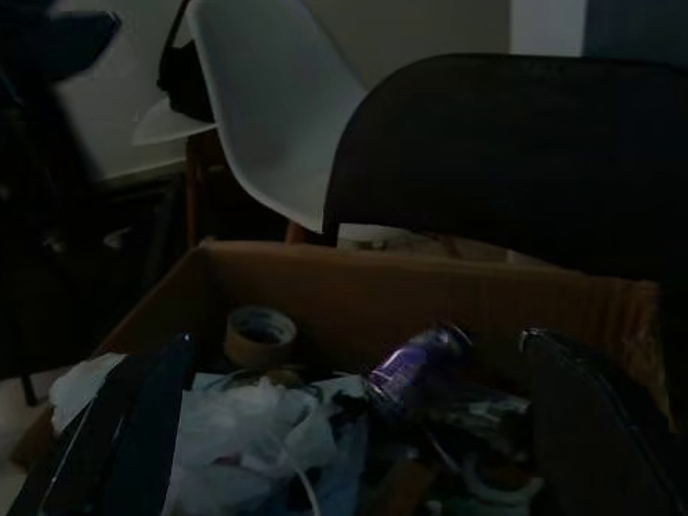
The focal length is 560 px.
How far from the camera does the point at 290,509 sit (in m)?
0.400

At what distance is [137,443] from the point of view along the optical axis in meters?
0.077

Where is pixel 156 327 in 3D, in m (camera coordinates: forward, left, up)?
(0.548, 0.186, -0.069)

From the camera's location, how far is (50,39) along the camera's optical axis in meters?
0.233

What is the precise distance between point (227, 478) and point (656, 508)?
0.359 metres

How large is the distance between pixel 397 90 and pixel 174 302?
0.310 metres

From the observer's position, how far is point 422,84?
54.0 centimetres

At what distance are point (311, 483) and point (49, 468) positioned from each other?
37.5 cm

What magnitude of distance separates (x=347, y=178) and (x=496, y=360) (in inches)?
9.45

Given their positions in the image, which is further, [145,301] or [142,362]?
[145,301]

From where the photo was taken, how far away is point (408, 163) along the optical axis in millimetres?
556

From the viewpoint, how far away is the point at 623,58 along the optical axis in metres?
0.486

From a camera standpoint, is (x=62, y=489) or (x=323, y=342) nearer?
(x=62, y=489)

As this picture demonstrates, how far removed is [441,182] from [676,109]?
0.192 m

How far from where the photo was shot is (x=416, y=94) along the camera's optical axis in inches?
21.40

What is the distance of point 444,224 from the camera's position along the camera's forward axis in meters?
0.540

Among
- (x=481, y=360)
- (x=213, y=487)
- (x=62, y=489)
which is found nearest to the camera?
(x=62, y=489)

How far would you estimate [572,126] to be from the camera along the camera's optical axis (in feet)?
1.513

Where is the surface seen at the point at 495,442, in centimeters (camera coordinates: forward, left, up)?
(47.4, -12.7, -15.5)

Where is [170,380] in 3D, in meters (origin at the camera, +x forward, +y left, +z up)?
(0.097, 0.030, -0.021)

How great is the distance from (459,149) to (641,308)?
20.3 centimetres

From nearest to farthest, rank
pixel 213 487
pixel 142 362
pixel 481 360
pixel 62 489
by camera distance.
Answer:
pixel 62 489
pixel 142 362
pixel 213 487
pixel 481 360
